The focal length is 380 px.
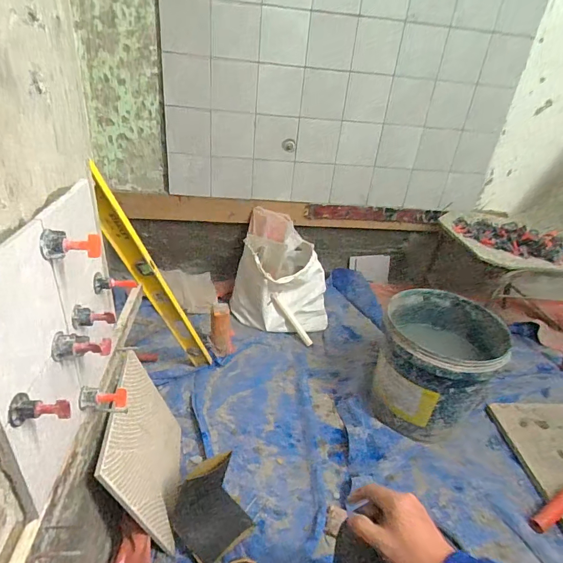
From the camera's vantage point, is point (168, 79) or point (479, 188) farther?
point (479, 188)

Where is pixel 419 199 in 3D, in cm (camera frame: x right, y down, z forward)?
(57.0, -33.7, 157.1)

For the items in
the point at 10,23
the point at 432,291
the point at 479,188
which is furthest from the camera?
the point at 479,188

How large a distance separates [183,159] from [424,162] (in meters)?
0.905

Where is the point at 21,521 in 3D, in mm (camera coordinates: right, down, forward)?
(-283, 261, 414)

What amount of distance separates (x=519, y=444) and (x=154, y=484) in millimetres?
952

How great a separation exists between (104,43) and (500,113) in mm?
1380

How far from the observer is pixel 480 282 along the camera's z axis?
51.70 inches

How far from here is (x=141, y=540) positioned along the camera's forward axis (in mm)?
684

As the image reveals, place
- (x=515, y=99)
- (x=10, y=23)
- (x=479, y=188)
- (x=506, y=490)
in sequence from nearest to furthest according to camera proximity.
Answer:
(x=10, y=23) < (x=506, y=490) < (x=515, y=99) < (x=479, y=188)

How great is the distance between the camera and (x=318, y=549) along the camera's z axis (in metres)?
0.774

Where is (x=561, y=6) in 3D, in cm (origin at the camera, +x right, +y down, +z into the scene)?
(91.0, -89.3, 123.8)

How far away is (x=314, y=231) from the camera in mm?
1574

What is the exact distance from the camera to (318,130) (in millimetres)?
1368

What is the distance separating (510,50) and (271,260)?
43.00 inches

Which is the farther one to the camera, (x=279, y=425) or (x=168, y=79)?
(x=168, y=79)

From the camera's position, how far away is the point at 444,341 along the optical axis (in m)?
1.169

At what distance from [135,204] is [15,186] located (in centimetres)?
110.8

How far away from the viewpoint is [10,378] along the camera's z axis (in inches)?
14.15

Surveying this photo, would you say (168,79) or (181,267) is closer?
(168,79)

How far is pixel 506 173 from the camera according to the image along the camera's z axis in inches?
59.69

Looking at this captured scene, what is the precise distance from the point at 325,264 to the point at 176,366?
0.772 meters

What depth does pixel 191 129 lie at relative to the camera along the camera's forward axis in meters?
1.328
